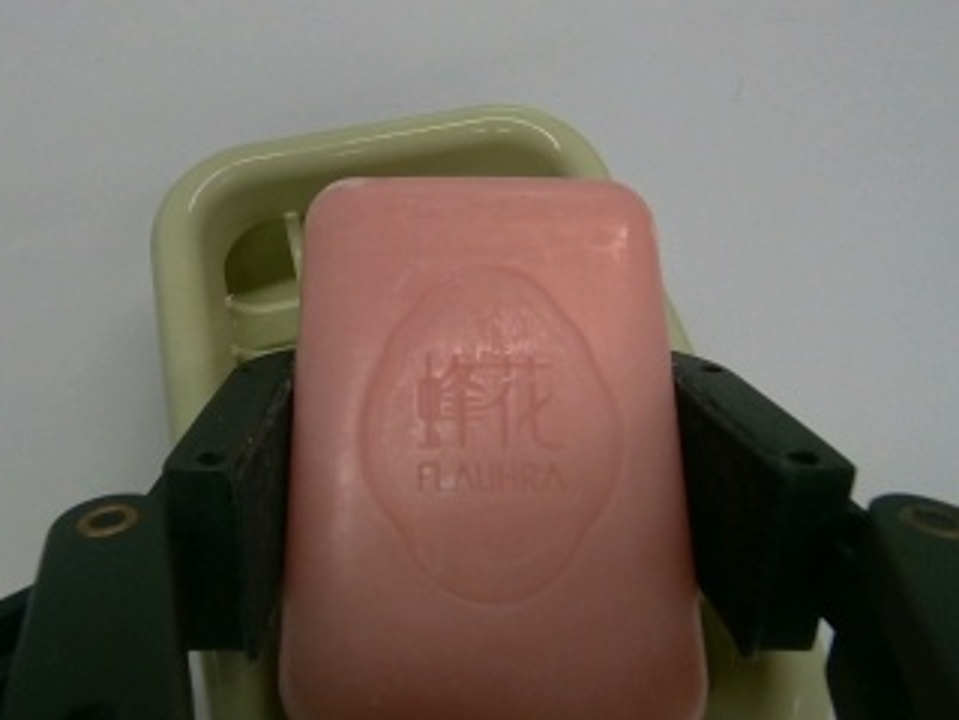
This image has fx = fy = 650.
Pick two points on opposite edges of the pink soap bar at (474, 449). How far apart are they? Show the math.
True size ≈ 4.8 cm
Edge pixels: (295, 449), (675, 449)
Size in the image = 675 - 295 = 380 px
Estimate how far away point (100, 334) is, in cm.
13.8
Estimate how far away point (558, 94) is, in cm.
17.0
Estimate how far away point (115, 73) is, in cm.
16.6
